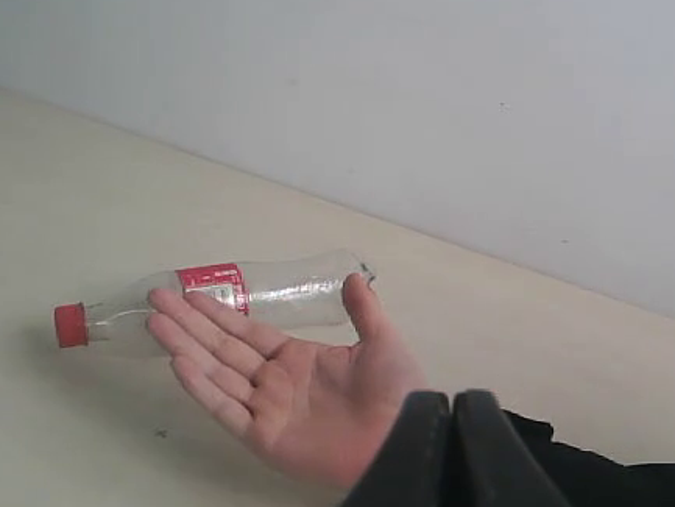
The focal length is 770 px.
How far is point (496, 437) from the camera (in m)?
0.099
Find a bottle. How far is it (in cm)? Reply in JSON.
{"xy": [284, 294], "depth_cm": 62.0}
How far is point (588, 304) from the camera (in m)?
0.764
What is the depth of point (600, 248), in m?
0.771
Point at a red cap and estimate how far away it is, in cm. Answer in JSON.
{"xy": [69, 317], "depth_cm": 54.6}
